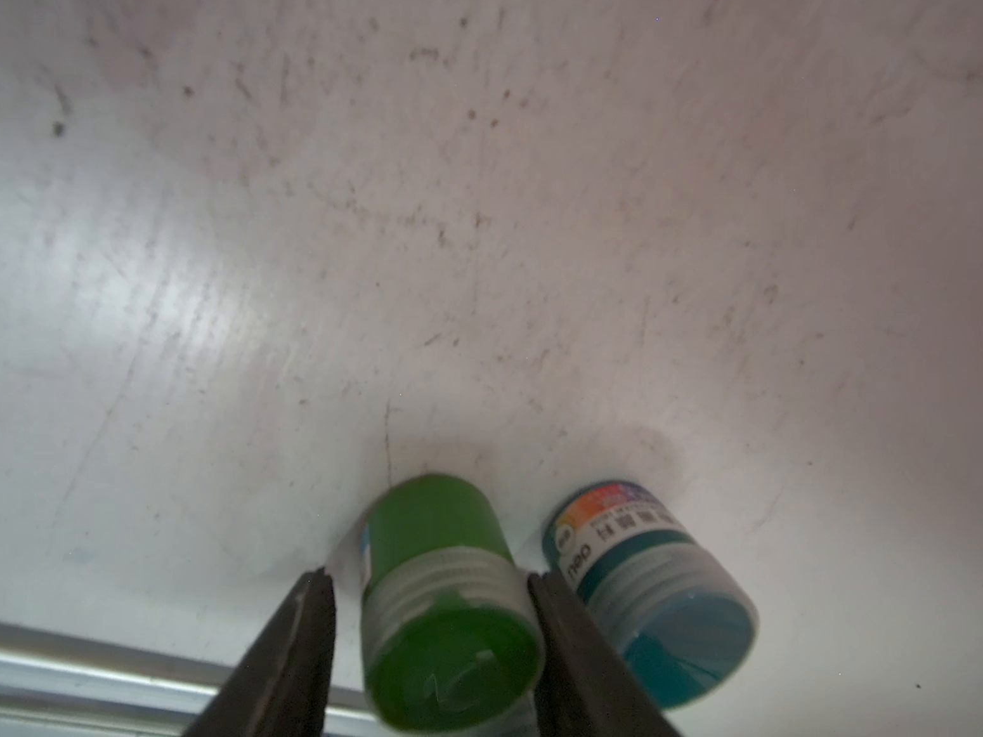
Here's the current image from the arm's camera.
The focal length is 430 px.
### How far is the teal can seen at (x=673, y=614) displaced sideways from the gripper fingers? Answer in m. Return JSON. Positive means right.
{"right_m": 0.046}

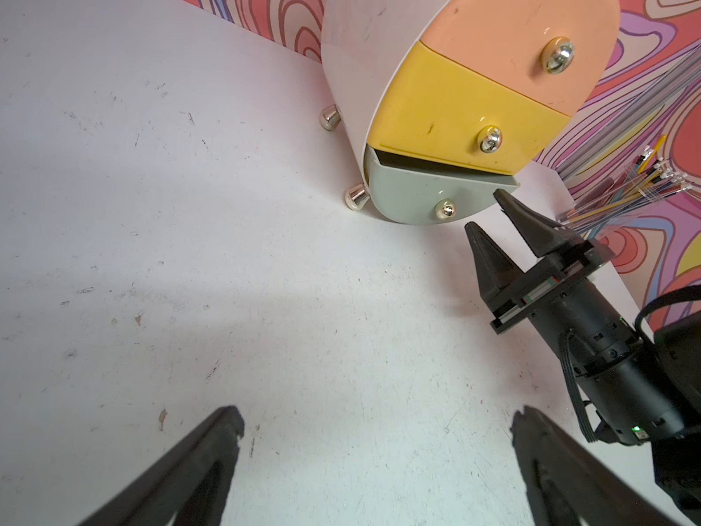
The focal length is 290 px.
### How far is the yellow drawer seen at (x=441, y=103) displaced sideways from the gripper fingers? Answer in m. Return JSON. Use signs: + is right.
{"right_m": 0.050}

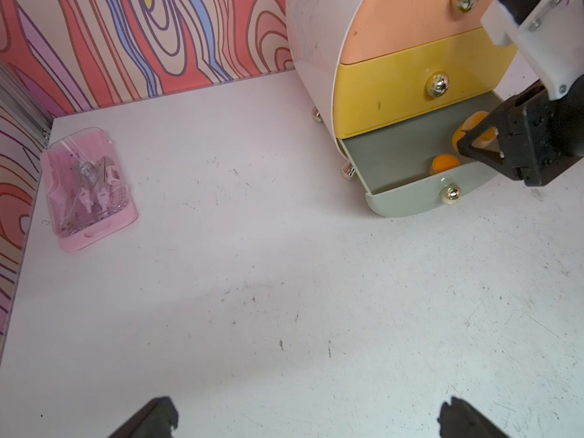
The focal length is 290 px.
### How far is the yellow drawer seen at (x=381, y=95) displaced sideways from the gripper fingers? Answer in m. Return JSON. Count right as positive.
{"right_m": 0.080}

